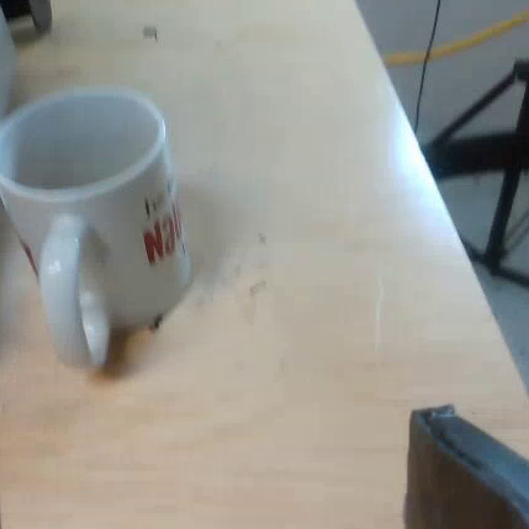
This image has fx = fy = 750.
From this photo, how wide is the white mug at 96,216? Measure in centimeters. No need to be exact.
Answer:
8 cm
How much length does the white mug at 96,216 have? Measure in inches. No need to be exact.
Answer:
5 in
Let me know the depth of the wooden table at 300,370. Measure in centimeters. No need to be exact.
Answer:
36 cm
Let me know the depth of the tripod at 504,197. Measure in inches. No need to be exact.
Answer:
52 in
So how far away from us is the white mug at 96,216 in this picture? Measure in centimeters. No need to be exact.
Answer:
33 cm
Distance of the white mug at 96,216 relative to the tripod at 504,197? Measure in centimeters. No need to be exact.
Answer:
117 cm
